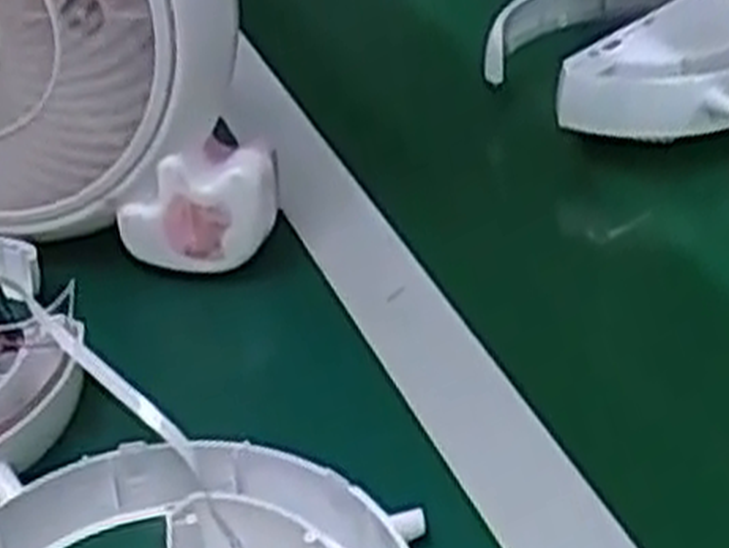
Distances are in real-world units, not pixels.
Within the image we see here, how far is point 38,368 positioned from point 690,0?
407mm

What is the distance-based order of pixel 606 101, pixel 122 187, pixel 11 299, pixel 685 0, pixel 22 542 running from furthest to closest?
1. pixel 685 0
2. pixel 606 101
3. pixel 122 187
4. pixel 11 299
5. pixel 22 542

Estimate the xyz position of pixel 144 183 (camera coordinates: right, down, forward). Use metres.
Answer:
(-0.097, -0.040, 0.547)

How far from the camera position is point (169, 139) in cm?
52.5

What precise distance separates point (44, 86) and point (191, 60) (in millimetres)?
67

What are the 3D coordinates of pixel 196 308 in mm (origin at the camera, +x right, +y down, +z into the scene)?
(-78, 16, 576)

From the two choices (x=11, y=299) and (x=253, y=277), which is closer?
(x=11, y=299)

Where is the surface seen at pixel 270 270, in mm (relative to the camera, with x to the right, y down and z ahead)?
(-42, -1, 564)

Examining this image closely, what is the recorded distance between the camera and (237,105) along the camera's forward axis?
21.81 inches

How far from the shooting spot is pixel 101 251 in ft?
1.906

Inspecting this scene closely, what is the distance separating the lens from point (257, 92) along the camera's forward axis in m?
0.558

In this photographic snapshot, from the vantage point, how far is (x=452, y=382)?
0.612 meters

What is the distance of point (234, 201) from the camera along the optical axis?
541 mm

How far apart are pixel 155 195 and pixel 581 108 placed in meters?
0.216

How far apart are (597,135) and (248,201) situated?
7.52 inches

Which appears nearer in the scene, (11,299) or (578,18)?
(11,299)

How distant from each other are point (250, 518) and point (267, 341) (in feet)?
0.447

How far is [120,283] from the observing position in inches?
22.99

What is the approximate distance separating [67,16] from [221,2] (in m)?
0.070

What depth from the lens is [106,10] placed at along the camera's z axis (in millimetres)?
519

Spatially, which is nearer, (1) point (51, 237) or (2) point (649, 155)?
(1) point (51, 237)

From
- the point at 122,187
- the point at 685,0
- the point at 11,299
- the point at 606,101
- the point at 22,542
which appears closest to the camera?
the point at 22,542

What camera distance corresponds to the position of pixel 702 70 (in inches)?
24.40
